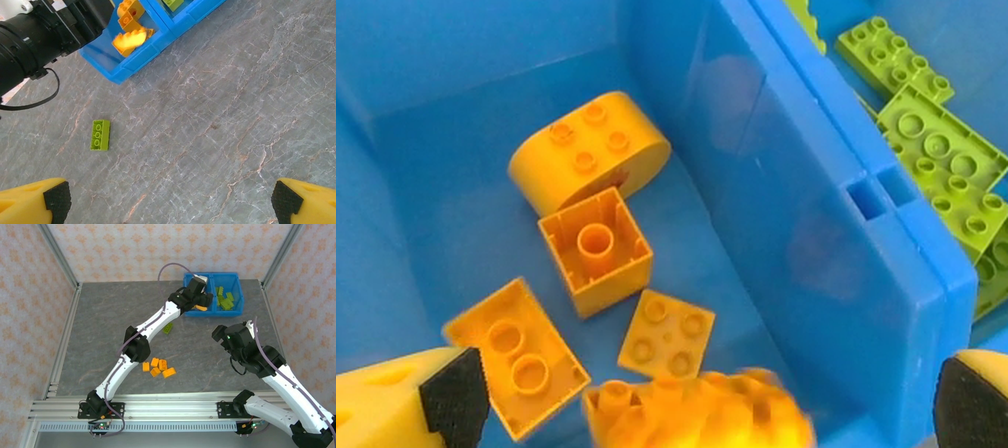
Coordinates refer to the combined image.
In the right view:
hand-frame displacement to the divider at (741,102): 10 mm right / 3 mm up / 120 mm forward
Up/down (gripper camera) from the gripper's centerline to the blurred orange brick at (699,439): down
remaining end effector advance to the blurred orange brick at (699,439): 40 mm
